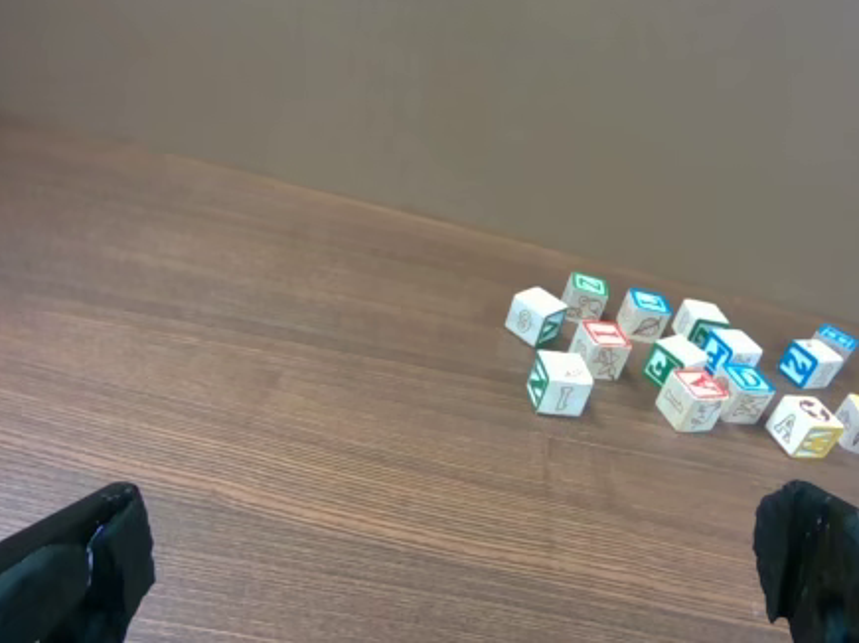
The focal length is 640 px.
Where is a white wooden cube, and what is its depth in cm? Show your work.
Location: (536, 314)
Edges: (527, 342), (544, 290)
Span in pixels = sqrt((544 - 527)^2 + (342 - 290)^2) = 55 px
True span: about 4.1 cm
Distance from the camera = focal length * true span / span in pixels = 640 * 4.1 / 55 = 47.7 cm
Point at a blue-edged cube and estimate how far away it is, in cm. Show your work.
Location: (812, 363)
Edges: (789, 349), (832, 380)
Span in pixels = sqrt((832 - 789)^2 + (380 - 349)^2) = 53 px
True span: about 4.2 cm
Distance from the camera = focal length * true span / span in pixels = 640 * 4.2 / 53 = 50.7 cm
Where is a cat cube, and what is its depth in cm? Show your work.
Location: (804, 427)
Edges: (779, 403), (826, 450)
Span in pixels = sqrt((826 - 779)^2 + (450 - 403)^2) = 66 px
True span: about 4.2 cm
Distance from the camera = focal length * true span / span in pixels = 640 * 4.2 / 66 = 40.7 cm
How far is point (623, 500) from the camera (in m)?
0.357
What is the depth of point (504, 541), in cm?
31.2
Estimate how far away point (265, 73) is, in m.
0.575
